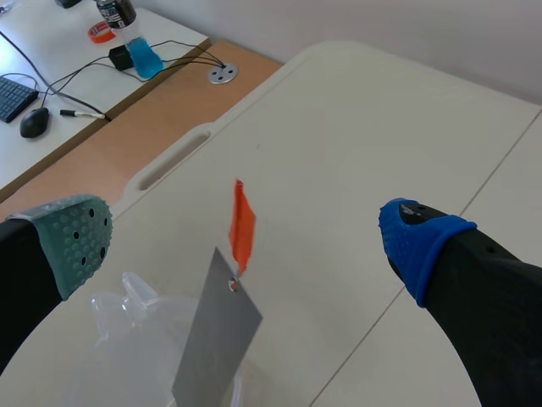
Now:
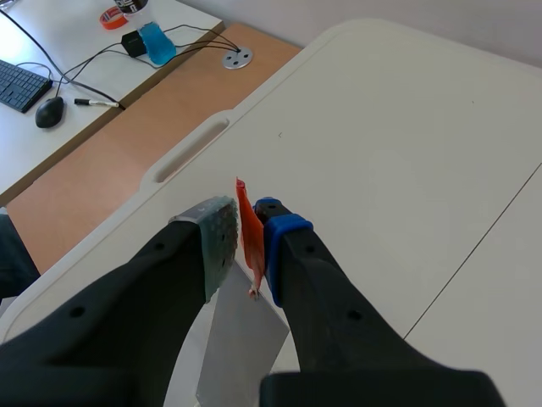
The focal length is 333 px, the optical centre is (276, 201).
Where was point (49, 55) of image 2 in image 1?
[36, 66]
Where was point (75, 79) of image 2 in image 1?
[62, 90]
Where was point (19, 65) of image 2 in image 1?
[4, 76]
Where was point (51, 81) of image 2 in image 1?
[36, 92]
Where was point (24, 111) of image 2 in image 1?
[8, 121]
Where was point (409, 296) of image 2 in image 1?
[372, 293]
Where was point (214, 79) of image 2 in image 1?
[199, 93]
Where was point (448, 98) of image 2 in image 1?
[411, 114]
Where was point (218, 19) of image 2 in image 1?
[205, 36]
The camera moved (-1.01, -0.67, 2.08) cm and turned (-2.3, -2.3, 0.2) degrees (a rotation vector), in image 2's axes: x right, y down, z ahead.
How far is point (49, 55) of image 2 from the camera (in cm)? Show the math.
In image 1: (36, 66)
Lens distortion: small
Without the rotation = (36, 66) rotated by (2.3, 2.3, -0.2) degrees = (51, 55)
Parallax in x = 51 - 49 = 2 px, too small to triangulate
Depth ≈ 95.9 cm
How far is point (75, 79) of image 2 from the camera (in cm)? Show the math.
In image 1: (62, 90)
Lens distortion: small
Without the rotation = (62, 90) rotated by (2.3, 2.3, -0.2) degrees = (77, 79)
Parallax in x = 77 - 75 = 2 px, too small to triangulate
Depth ≈ 86.3 cm
